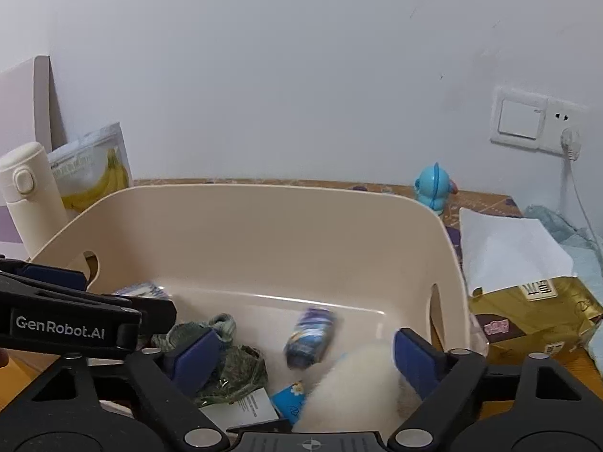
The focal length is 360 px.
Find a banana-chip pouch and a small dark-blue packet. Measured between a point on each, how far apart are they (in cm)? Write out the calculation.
Banana-chip pouch: at (94, 167), depth ≈ 38.8 cm
Small dark-blue packet: at (312, 336), depth ≈ 28.9 cm
Gap in the image plane ≈ 32.8 cm
Depth gap = 38.8 − 28.9 = 9.9 cm
Straight-line distance = √(gap in the image plane² + depth gap²) = √(32.8² + 9.9²) = 34.3 cm
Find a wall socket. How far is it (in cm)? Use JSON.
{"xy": [538, 120], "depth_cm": 44.3}
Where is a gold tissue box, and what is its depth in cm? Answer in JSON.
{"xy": [533, 317], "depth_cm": 22.6}
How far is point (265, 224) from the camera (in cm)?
30.5
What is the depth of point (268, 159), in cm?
56.3
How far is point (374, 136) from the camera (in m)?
0.51
